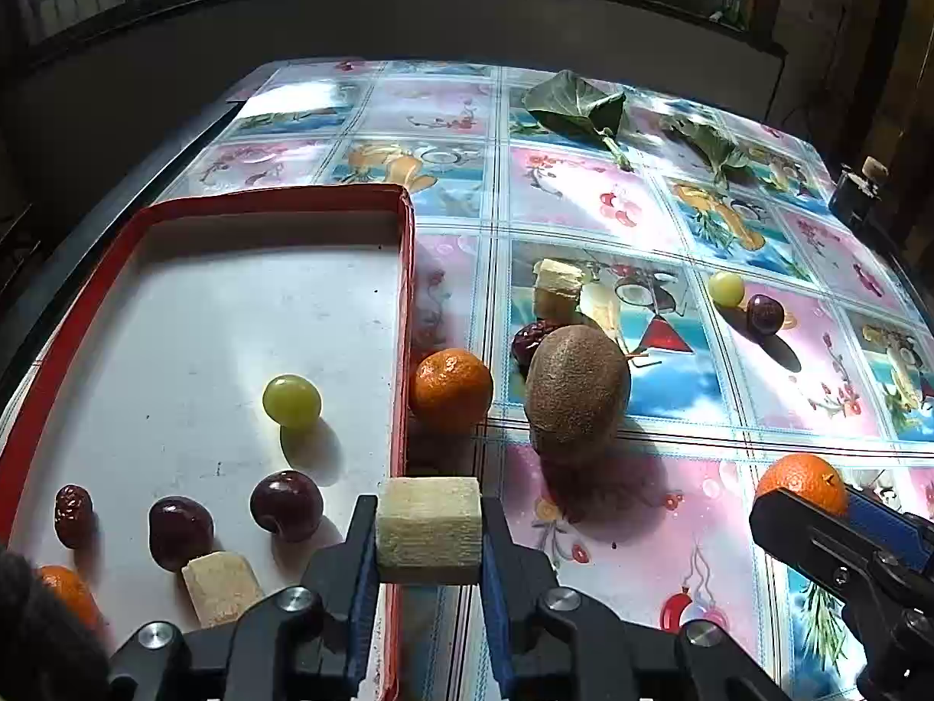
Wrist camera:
[request] After mirroring the image top-to-bottom, which would appear higher, the green grape located at (291, 400) or the pale sugarcane chunk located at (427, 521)?
A: the green grape
B: the pale sugarcane chunk
[reply] B
[request] For a time-of-flight sensor at the lens, would the pale sugarcane chunk or the green grape located at (291, 400) return its echo later? Pick the green grape located at (291, 400) or the pale sugarcane chunk.
A: the green grape
B: the pale sugarcane chunk
[reply] A
[request] Would the green grape located at (291, 400) be on the right or left hand side of a person looking over the camera's shoulder?
A: left
B: right
[reply] A
